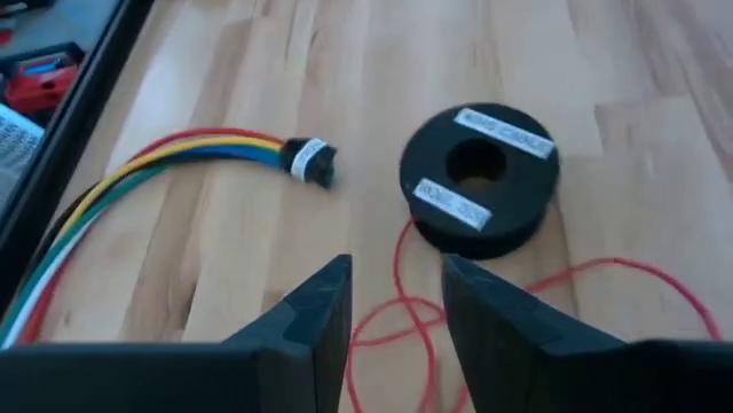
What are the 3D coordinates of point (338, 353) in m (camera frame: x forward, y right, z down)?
(0.081, -0.007, 0.031)

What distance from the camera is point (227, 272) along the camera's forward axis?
0.21m

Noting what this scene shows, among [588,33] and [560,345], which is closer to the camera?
[560,345]

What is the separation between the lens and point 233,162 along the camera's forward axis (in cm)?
24.8

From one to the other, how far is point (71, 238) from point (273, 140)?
6.02 inches

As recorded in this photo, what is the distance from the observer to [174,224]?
23.7cm

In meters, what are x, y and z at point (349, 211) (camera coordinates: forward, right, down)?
(0.208, -0.011, 0.001)

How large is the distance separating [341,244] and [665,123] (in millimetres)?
175

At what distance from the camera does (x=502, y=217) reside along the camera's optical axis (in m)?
0.15

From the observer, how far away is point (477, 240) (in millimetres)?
151

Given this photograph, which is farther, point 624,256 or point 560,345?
point 624,256

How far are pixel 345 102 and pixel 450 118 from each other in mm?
92

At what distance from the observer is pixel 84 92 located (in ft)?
1.01

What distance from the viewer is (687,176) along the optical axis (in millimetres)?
170

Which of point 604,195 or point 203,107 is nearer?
point 604,195

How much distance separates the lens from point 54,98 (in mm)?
1267

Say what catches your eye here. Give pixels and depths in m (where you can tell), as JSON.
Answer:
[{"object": "thin red wire", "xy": [401, 316]}, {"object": "small black spool", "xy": [481, 178], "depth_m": 0.186}]

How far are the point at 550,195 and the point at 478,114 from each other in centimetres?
5.1
